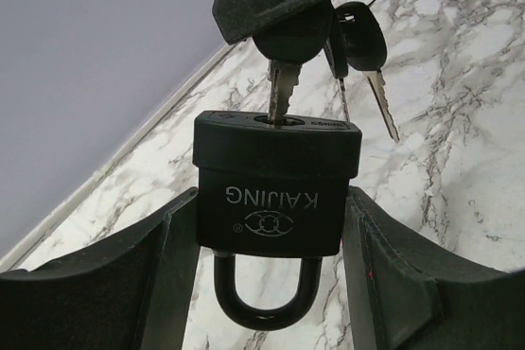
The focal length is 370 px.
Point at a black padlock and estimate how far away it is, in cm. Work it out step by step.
Position in the image: (272, 182)
Opposite edges: (200, 178), (347, 192)
Span in pixels = sqrt((347 - 200)^2 + (192 - 178)^2) = 148 px
True span: about 5.1 cm
Depth = focal length * true span / span in pixels = 370 * 5.1 / 148 = 12.7 cm
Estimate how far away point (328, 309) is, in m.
0.31
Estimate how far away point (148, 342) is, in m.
0.09
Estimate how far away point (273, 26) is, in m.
0.12
